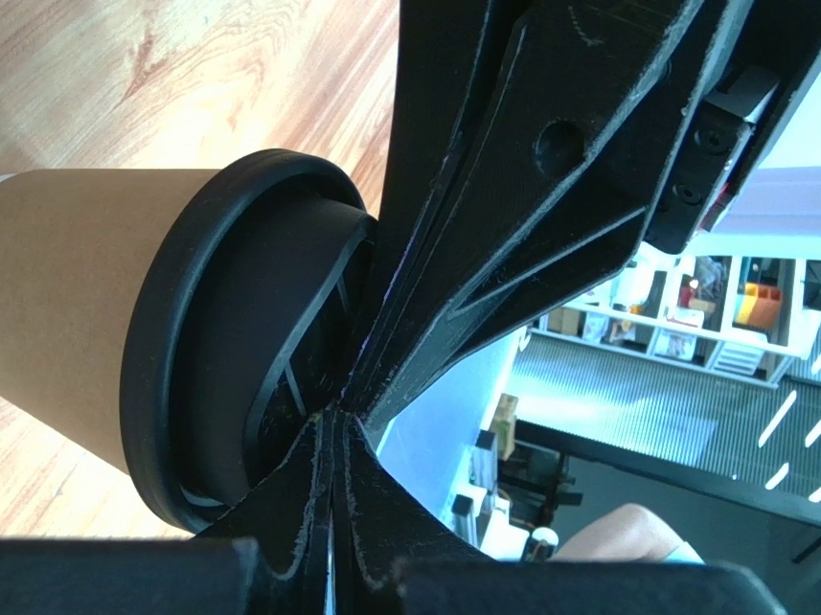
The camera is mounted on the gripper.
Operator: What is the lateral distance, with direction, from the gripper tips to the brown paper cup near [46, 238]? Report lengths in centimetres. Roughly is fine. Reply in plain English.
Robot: Laterally, the brown paper cup near [46, 238] lies away from the gripper tips by 6 centimetres to the left.
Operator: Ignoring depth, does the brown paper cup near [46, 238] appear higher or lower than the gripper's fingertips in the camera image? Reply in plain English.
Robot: The brown paper cup near [46, 238] is higher in the camera image.
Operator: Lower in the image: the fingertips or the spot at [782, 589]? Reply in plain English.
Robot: The spot at [782, 589] is lower in the image.
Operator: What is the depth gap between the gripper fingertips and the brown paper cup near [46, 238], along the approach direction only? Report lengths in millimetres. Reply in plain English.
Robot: Measured along the approach axis, the fingertips are short of the brown paper cup near [46, 238] by 22 millimetres.
